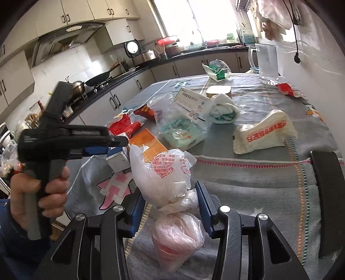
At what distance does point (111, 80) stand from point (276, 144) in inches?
63.72

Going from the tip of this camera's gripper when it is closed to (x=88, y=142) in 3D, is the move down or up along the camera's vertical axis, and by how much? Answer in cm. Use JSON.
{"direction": "up", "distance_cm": 4.3}

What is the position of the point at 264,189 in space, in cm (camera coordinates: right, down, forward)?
(11.3, 4.9, 12.3)

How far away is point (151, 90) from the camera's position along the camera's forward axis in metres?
0.571

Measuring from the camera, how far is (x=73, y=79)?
3.592 ft

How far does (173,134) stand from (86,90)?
1566 millimetres

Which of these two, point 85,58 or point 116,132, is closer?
point 116,132

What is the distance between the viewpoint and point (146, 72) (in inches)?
57.48

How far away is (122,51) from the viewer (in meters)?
1.614

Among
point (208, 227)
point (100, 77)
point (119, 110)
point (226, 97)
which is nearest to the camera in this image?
point (208, 227)

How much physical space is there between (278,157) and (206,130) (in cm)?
14.2

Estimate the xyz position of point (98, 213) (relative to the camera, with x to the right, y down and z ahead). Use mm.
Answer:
(-112, 101, 167)

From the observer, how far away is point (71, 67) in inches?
40.09

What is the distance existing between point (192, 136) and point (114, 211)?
0.175 m

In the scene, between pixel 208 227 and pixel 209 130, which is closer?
pixel 208 227

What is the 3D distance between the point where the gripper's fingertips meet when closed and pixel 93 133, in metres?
0.107

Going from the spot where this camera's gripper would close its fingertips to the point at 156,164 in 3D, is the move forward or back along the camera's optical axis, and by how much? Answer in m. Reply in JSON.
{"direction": "back", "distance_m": 0.023}

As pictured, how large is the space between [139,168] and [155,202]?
3.0 centimetres

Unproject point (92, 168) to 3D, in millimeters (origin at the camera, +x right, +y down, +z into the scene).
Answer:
(-177, 46, 260)

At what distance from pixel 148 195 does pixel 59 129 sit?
0.116m

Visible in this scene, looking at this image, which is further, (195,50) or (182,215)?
(195,50)

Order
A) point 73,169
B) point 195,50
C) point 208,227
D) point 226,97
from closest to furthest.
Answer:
1. point 208,227
2. point 226,97
3. point 73,169
4. point 195,50

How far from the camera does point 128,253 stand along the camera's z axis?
0.112 meters

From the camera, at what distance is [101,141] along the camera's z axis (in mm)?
143

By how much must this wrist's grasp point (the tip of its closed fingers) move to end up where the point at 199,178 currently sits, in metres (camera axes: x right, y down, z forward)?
(0.037, 0.004, 0.041)

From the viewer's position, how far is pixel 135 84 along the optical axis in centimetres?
133.6

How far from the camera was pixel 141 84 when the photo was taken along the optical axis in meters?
1.427
